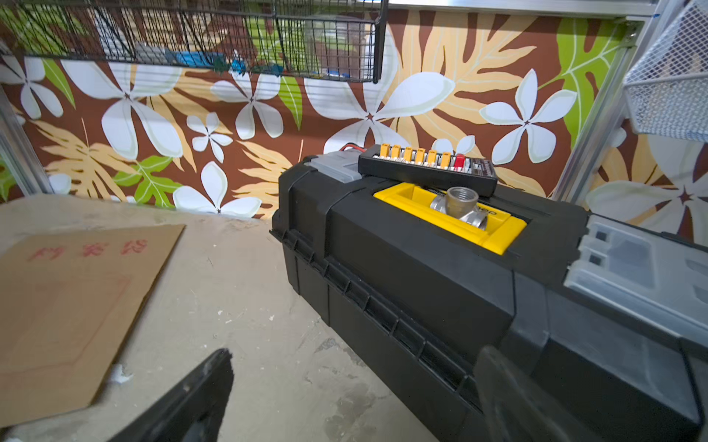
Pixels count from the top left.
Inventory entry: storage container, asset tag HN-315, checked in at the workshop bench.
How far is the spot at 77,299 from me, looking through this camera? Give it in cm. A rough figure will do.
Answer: 34 cm.
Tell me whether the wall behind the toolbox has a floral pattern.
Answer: Yes, it does.
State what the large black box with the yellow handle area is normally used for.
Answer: It is normally used for storing and carrying tools.
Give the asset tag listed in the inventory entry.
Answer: HN-315
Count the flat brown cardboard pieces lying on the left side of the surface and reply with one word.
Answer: One
